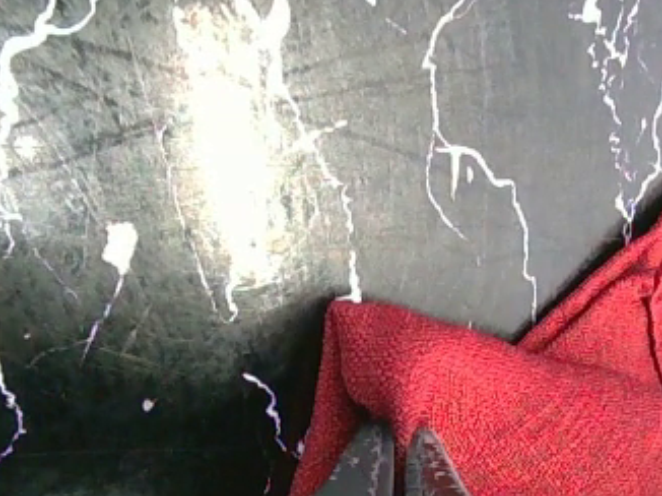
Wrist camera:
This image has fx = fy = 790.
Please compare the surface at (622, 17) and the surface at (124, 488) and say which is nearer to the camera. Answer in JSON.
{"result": "surface at (124, 488)"}
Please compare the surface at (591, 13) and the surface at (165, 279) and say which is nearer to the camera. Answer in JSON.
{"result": "surface at (165, 279)"}
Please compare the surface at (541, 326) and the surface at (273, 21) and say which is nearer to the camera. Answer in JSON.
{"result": "surface at (273, 21)"}
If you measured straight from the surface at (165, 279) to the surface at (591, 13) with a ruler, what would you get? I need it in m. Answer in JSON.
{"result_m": 0.115}
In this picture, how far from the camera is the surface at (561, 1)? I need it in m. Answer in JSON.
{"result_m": 0.170}
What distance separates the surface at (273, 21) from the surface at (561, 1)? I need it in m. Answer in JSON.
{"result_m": 0.074}
